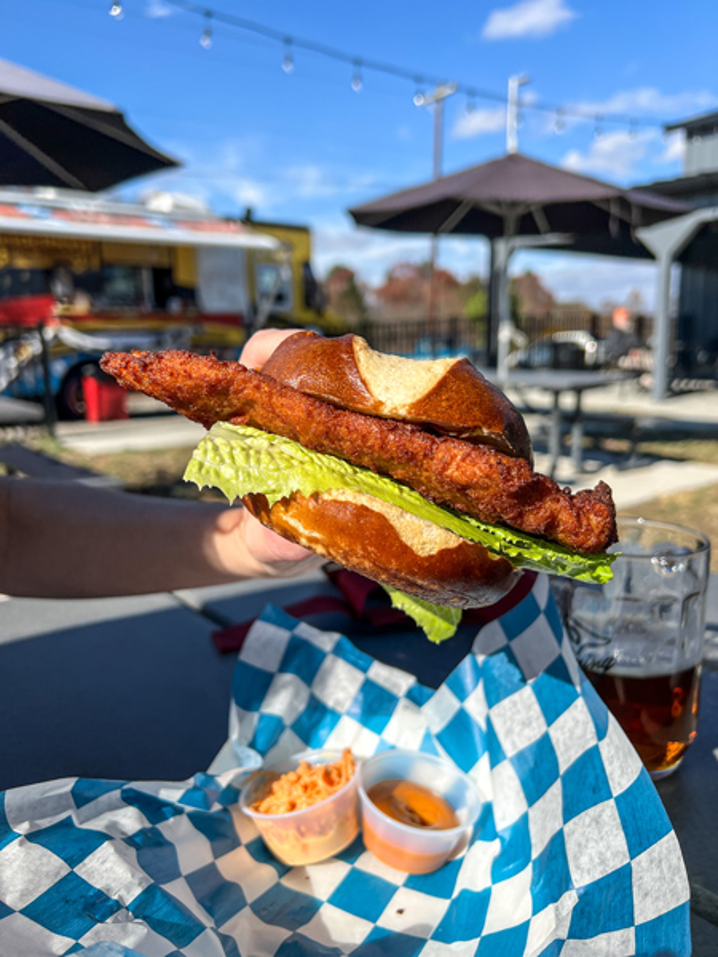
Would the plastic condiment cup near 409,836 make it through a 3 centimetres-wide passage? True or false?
false
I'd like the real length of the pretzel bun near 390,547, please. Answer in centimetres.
12.2 centimetres
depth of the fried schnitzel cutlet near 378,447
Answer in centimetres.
42.0 centimetres
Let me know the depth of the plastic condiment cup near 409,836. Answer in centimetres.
41.5 centimetres
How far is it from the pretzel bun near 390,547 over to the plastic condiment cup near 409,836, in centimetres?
12.5 centimetres
